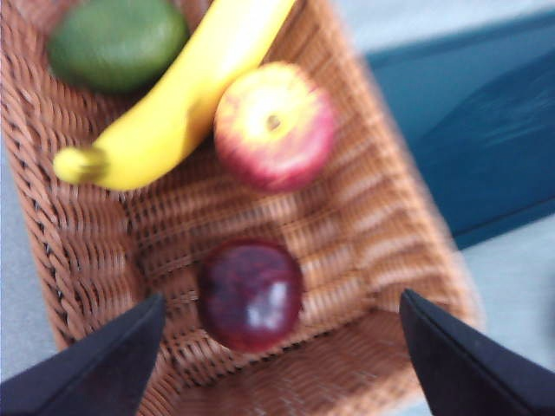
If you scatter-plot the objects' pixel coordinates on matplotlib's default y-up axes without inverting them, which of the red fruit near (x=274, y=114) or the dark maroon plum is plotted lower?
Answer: The red fruit
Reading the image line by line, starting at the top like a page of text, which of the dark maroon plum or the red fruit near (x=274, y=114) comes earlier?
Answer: The red fruit
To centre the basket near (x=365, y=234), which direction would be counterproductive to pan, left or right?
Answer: Left
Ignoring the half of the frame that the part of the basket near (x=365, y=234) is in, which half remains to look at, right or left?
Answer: Left
